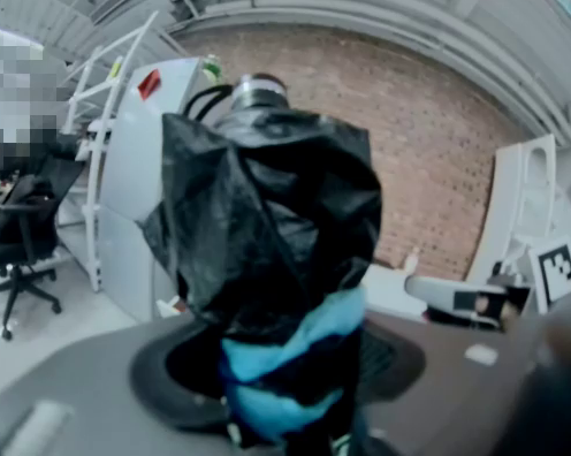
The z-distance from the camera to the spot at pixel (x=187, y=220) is 6 cm.
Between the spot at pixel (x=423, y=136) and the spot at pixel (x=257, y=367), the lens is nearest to the spot at pixel (x=257, y=367).
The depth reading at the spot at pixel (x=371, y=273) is 87 cm.
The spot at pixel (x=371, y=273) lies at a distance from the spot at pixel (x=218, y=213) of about 98 cm.
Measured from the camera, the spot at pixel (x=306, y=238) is 7 cm away.
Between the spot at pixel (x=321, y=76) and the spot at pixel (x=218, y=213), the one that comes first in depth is the spot at pixel (x=218, y=213).
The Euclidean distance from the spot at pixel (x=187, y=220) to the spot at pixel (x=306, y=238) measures 5 cm.
